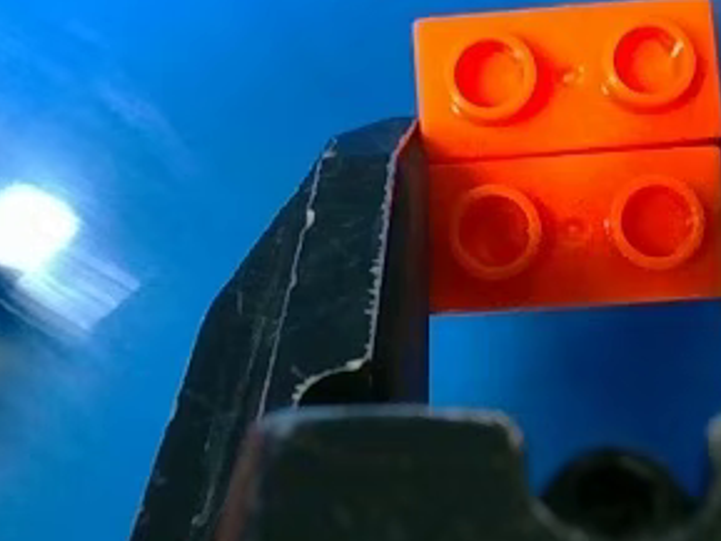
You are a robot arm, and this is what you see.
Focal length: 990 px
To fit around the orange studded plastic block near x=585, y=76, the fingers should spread 0.015 m.
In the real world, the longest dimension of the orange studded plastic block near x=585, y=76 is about 0.032 m.
